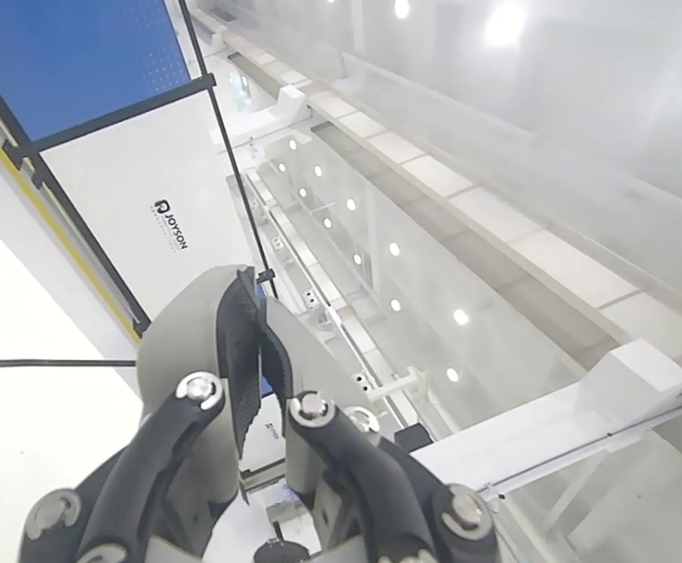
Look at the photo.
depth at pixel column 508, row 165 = 5.56 m.
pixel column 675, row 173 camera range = 4.13 m.
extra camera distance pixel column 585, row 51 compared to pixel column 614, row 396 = 0.69 m.
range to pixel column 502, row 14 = 4.90 m.
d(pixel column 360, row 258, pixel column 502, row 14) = 4.32 m.
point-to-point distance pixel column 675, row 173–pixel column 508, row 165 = 1.71 m.
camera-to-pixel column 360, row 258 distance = 8.25 m.
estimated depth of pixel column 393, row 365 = 7.59 m.
